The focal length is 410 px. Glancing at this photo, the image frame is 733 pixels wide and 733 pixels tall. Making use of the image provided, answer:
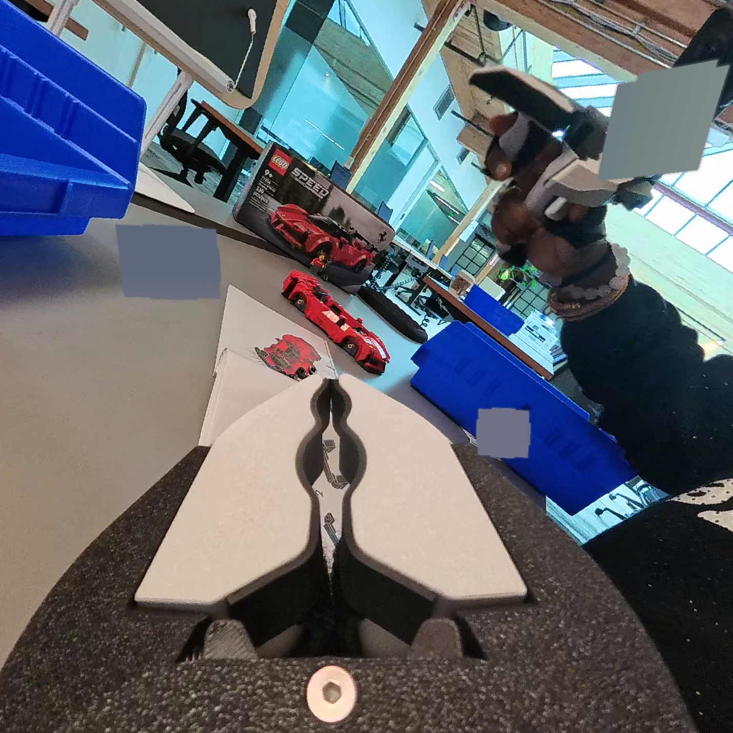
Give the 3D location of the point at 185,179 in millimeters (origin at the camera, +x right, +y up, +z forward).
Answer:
(-1371, 1346, 3127)

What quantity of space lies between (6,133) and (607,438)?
0.622 metres

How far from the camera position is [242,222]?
0.745 m

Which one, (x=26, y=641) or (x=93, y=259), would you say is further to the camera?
(x=93, y=259)

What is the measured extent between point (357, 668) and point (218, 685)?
0.69 inches

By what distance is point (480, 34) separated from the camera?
17.923 ft

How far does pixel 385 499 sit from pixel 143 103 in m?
0.322

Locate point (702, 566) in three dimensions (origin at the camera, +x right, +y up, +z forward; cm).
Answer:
(19.1, -11.8, 24.4)

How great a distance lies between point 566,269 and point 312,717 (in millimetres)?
390

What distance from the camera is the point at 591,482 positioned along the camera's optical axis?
1.661 ft

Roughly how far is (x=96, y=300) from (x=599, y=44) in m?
5.179

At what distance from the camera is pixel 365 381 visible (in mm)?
476

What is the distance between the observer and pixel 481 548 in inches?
2.78

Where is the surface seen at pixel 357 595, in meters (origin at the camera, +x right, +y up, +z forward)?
(-0.002, -0.042, 0.070)

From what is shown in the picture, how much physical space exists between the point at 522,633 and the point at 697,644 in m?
0.225

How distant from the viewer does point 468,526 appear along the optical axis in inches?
2.95

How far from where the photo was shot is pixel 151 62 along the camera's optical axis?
13.879 feet

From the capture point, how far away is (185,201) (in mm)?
608

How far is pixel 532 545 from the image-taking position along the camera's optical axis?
72mm
